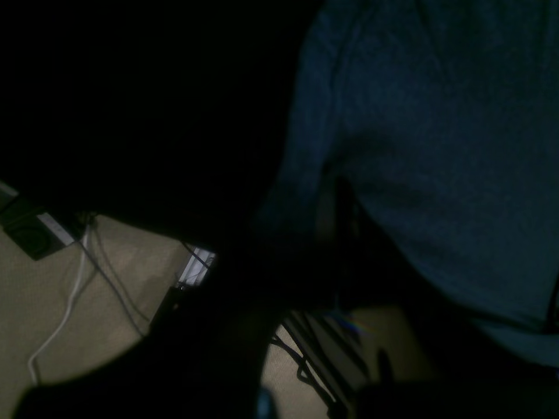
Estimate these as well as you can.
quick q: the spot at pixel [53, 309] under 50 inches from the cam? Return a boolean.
True
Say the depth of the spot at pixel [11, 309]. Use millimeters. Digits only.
781
